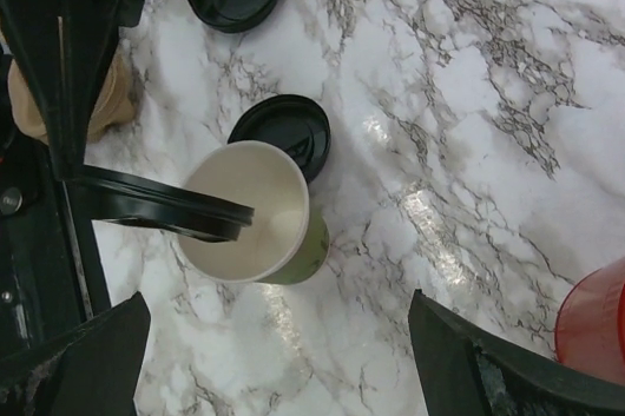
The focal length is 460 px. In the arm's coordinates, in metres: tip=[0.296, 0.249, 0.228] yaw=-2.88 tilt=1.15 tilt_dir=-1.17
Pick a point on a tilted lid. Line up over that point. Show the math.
Tilted lid: pixel (157, 200)
Going straight down, the gripper lands at: (371, 344)
Offset right in the image ≈ -0.059 m
Offset up in the image ≈ 0.050 m
Image right, in the arm's axes = (cos(yaw), sin(yaw)) = (cos(-2.88), sin(-2.88)) = (-0.966, -0.259)
Image up, in the arm's axes = (-sin(yaw), cos(yaw)) = (0.259, -0.966)
Move = offset right × image right + offset up × image up = -0.059 × (-0.966, -0.259) + 0.050 × (0.259, -0.966) = (0.070, -0.033) m
Goal = tip + move = (0.296, 0.249) + (0.070, -0.033) = (0.366, 0.216) m
Length of the move = √(0.070² + (-0.033)²) = 0.077 m
Lined up already (within 0.02 m)? 0.077 ≥ 0.02, so no
